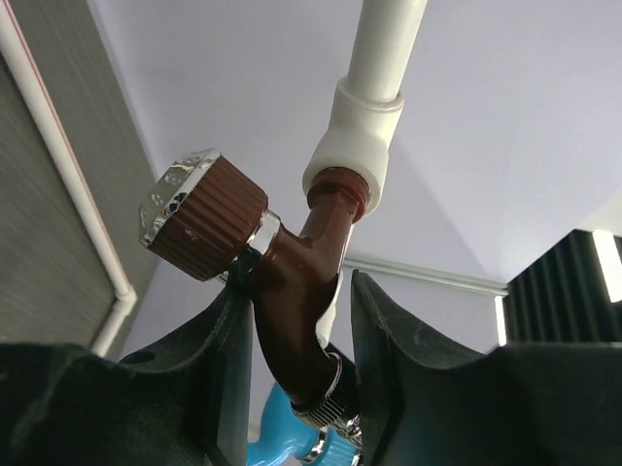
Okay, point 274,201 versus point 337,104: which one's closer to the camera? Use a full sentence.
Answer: Comparing point 274,201 and point 337,104, the smaller distance from the camera belongs to point 337,104.
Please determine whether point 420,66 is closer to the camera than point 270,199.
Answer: yes
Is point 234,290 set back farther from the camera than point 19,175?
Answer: no
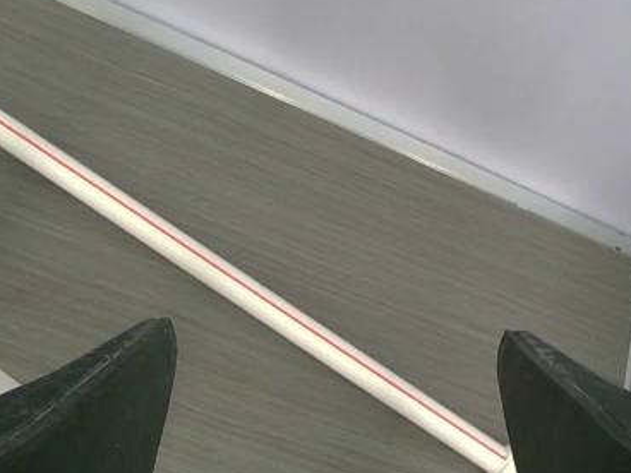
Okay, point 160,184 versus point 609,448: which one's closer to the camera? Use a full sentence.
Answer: Comparing point 160,184 and point 609,448, the smaller distance from the camera belongs to point 609,448.
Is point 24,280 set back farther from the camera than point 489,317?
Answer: no
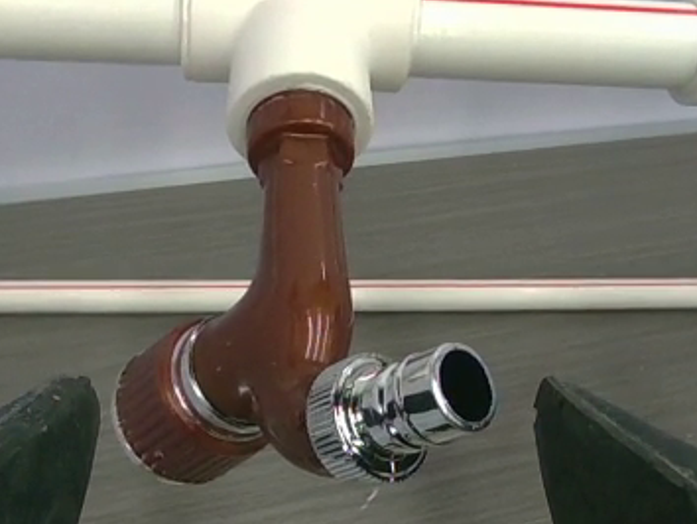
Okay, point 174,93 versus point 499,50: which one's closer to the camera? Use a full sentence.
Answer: Comparing point 174,93 and point 499,50, the smaller distance from the camera belongs to point 499,50.
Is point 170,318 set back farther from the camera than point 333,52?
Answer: yes
